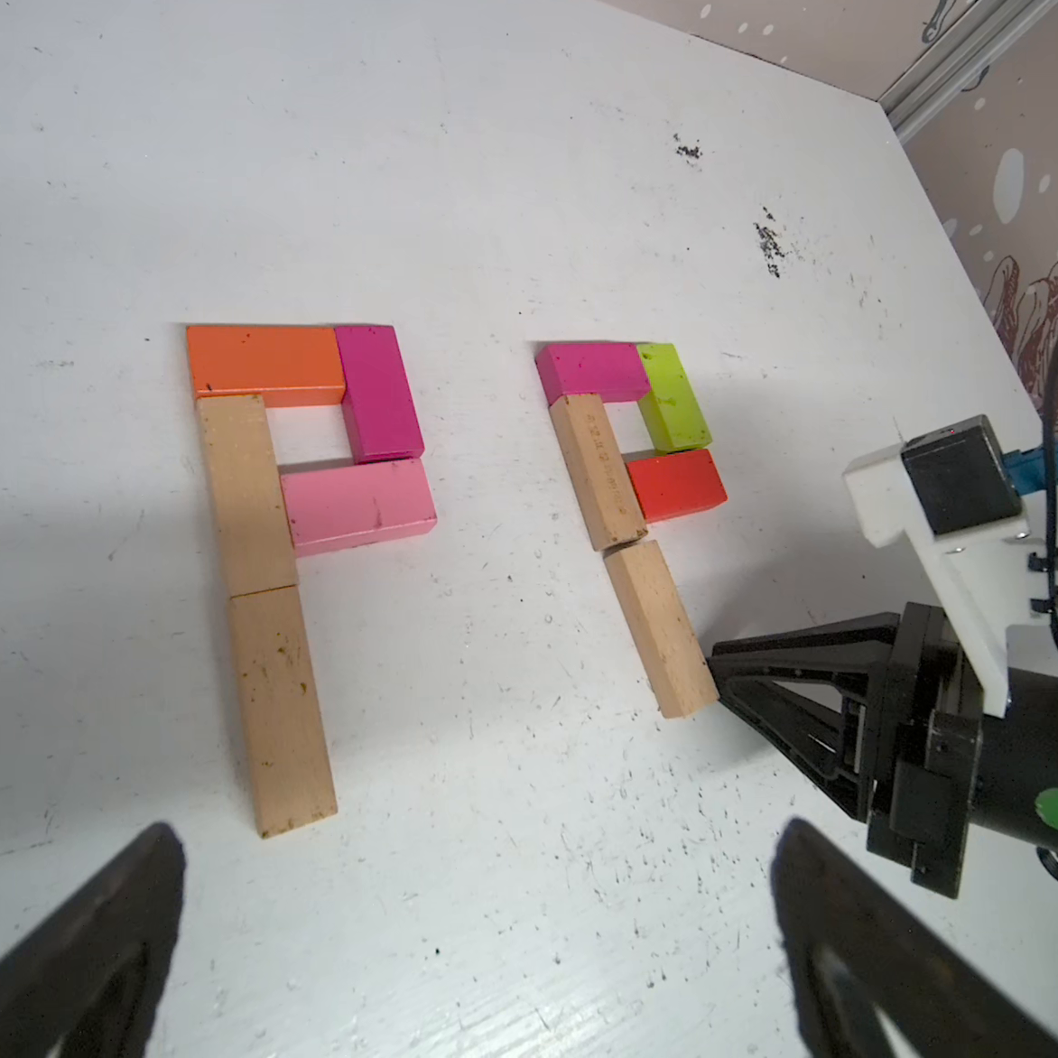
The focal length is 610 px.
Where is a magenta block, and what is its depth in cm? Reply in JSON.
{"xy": [376, 390], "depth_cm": 26.6}
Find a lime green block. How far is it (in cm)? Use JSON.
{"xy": [672, 399], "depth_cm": 34.1}
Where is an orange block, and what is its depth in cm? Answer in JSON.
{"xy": [264, 358], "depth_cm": 25.1}
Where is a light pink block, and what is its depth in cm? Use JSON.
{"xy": [358, 503], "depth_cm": 24.5}
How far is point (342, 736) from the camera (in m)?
0.227
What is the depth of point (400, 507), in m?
0.251
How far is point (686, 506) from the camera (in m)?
0.319
